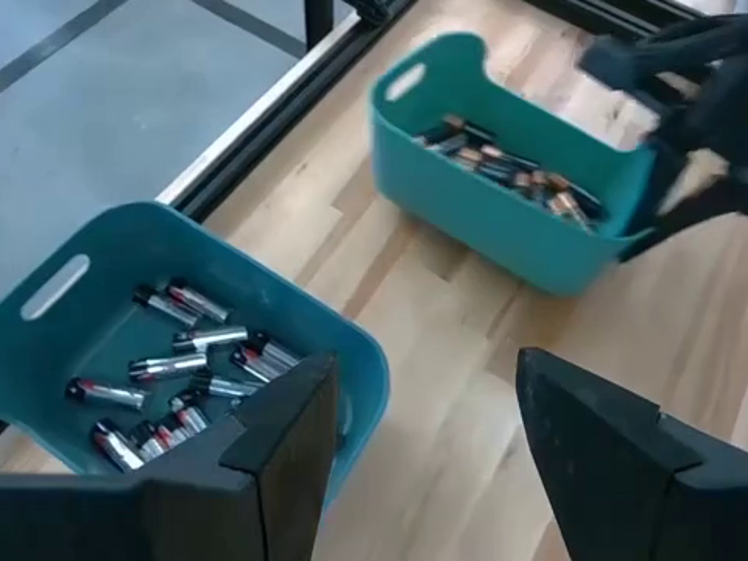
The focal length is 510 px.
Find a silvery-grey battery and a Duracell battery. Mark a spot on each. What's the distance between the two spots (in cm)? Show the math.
Silvery-grey battery: pixel (148, 368), depth ≈ 32.6 cm
Duracell battery: pixel (148, 298), depth ≈ 34.5 cm
Gap in the image plane ≈ 4.6 cm
Depth gap = 34.5 - 32.6 = 1.9 cm
Straight-line distance = sqrt(gap in the image plane^2 + depth gap^2) = sqrt(4.6^2 + 1.9^2) = 5.0 cm
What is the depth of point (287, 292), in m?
0.289
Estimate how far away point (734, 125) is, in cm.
22.1
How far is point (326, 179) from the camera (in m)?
0.412
